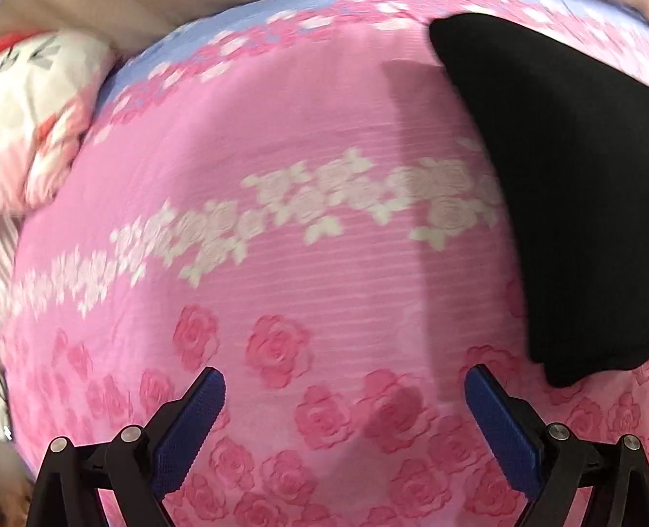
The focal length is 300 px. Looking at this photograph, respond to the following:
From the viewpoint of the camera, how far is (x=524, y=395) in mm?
117

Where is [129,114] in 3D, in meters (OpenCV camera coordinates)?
(-0.265, -0.205, 0.313)

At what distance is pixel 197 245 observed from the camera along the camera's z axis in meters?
0.197

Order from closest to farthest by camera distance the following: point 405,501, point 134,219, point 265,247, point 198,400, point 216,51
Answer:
point 198,400
point 405,501
point 265,247
point 134,219
point 216,51

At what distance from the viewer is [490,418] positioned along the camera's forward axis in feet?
0.260

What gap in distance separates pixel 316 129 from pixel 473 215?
0.124m

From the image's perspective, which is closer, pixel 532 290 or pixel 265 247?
pixel 532 290

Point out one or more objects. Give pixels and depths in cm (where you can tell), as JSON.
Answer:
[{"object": "white cat-print pillow", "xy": [18, 120]}, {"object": "pink rose-print bedspread", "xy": [294, 261], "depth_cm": 17.3}]

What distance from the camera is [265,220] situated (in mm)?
188

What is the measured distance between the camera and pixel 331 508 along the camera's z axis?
0.398ft

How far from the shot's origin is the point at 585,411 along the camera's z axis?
0.103 metres

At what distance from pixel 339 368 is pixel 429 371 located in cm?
4.5

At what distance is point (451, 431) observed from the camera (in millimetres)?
122

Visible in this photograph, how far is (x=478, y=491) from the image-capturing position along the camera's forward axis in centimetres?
10.6

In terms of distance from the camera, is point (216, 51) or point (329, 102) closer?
point (329, 102)

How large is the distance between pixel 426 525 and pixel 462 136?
23.3 centimetres

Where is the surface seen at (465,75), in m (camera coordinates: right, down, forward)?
(0.091, -0.130, 0.160)

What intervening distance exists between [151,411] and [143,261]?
114mm
